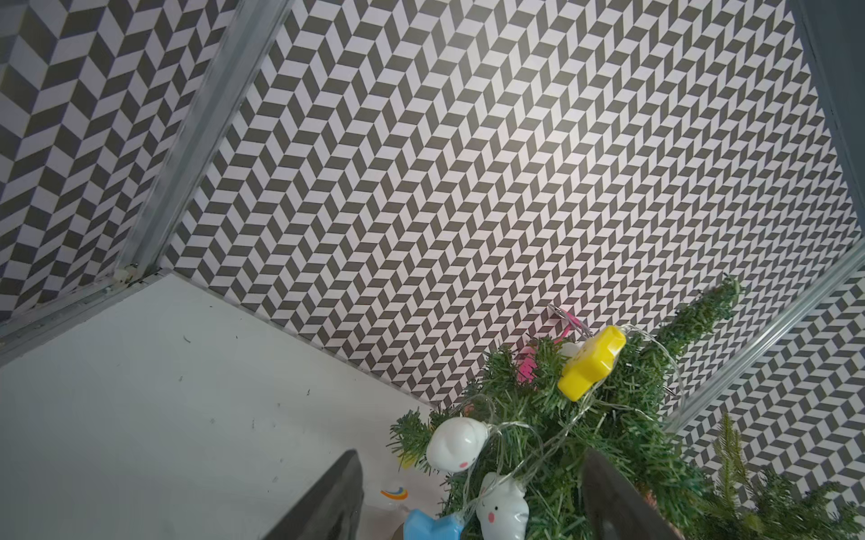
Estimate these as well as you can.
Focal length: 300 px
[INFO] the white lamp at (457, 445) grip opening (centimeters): 3.1
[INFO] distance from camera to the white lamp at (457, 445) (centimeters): 19.0
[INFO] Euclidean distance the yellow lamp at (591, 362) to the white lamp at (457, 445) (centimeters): 10.1
